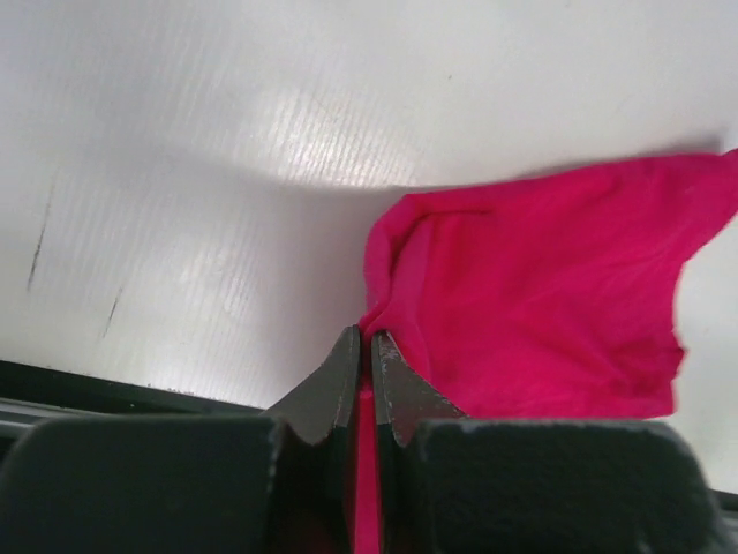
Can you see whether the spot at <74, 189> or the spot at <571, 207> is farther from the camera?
The spot at <571, 207>.
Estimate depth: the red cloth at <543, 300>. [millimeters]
316 mm.
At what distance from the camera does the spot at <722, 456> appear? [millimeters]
508 mm.
